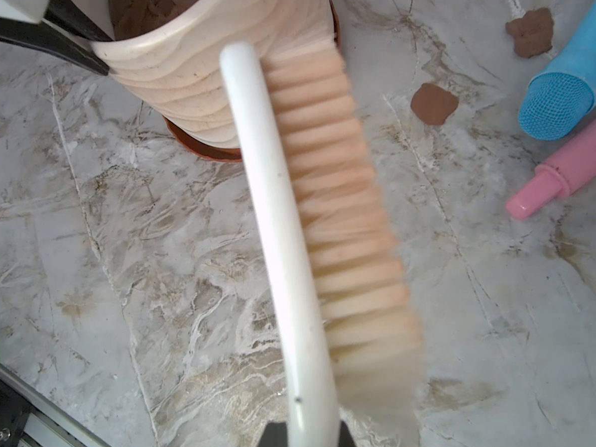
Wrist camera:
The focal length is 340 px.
Pixel (155, 359): how much farther than pixel (82, 51) in cm?
It's 14.1 cm farther away.

Which of pixel (427, 241) or pixel (148, 172) is the shorter distance from the camera?
Going with pixel (427, 241).

Tell me the distance from the viewpoint to pixel (418, 289). In cm, please.
Approximately 29.4 cm.

